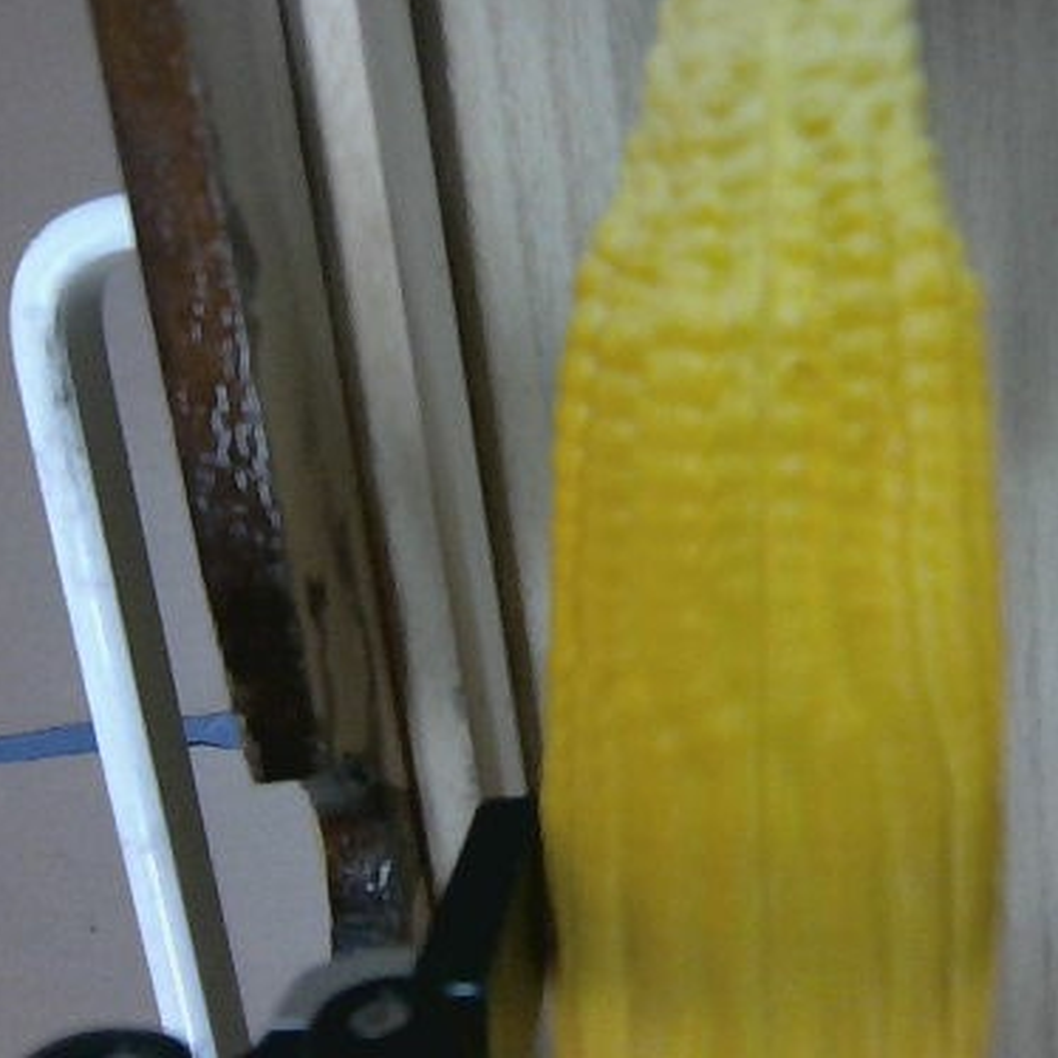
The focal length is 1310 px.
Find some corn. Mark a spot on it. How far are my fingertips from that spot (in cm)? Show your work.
Where the fingertips would meet: pixel (810, 854), depth: about 16.0 cm
Corn: pixel (773, 719), depth: about 14.8 cm
Forward = object depth - fingertip depth = 14.8 - 16.0 = -1.2 cm
Right of the fingertips: about -0.5 cm
Down from the fingertips: about -2.0 cm
Total distance = sqrt(forward^2 + right^2 + down^2) = sqrt((-1.2)^2 + (-0.5)^2 + (-2.0)^2) = 2.4 cm
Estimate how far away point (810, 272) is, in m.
0.150
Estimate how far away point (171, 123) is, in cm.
13.3
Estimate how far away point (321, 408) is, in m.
0.155
